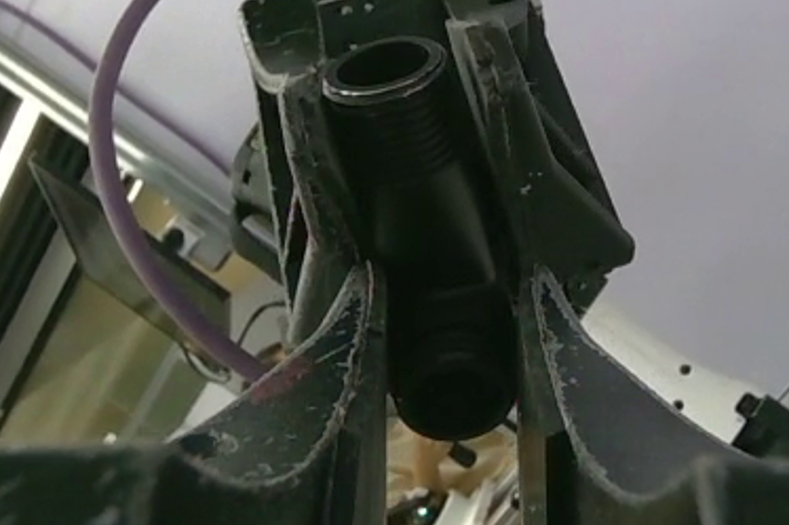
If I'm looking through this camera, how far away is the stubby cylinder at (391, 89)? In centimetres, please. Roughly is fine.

12 centimetres.

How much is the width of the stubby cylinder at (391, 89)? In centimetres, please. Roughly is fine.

Approximately 2 centimetres.

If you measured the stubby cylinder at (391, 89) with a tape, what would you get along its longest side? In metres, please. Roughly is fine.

It comes to about 0.06 metres.

